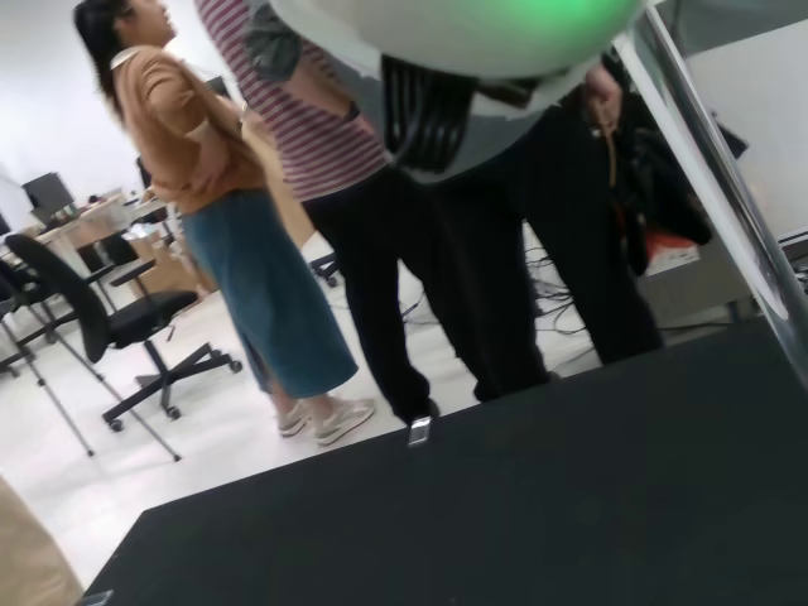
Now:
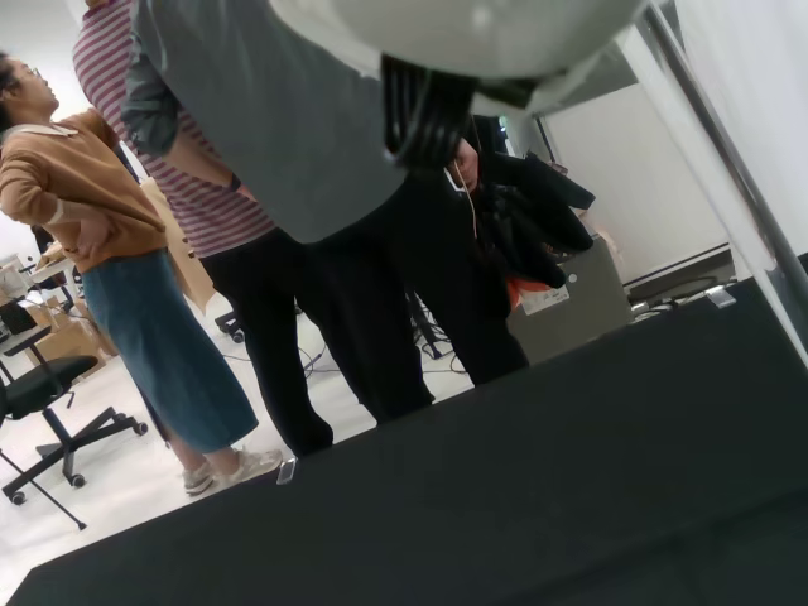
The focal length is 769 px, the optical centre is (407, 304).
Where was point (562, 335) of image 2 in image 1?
[687, 300]
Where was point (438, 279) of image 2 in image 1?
[567, 231]
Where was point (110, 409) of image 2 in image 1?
[207, 345]
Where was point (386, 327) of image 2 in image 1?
[503, 280]
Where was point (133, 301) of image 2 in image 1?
[237, 238]
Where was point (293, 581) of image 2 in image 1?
[440, 565]
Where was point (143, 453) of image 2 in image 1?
[237, 391]
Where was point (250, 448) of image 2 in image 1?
[344, 395]
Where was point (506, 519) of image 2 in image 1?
[716, 523]
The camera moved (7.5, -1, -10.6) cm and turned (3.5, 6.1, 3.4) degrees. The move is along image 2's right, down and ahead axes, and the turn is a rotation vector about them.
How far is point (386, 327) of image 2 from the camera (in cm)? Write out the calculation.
In image 1: (503, 280)
Lens distortion: small
Corrected for the turn = (503, 280) rotated by (-3.5, -6.1, -3.4) degrees = (420, 324)
Disparity in x = 420 - 386 = 34 px
Pixels from centre = 420 - 407 = 13 px
Depth = (focal length · move right - pixels from centre · move ahead) / disparity = (769 · 7.5 - 13 · (-10.6)) / 34 = (5767.5 - (-137.8)) / 34 = 5905.3 / 34 = 173.7 cm
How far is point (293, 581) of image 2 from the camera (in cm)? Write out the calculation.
In image 1: (440, 565)
Lens distortion: small
Corrected for the turn = (440, 565) rotated by (-3.5, -6.1, -3.4) degrees = (375, 619)
Disparity in x = 375 - 293 = 82 px
Pixels from centre = 375 - 407 = -32 px
Depth = (focal length · move right - pixels from centre · move ahead) / disparity = (769 · 7.5 - (-32) · (-10.6)) / 82 = (5767.5 - 339.2) / 82 = 5428.3 / 82 = 66.2 cm
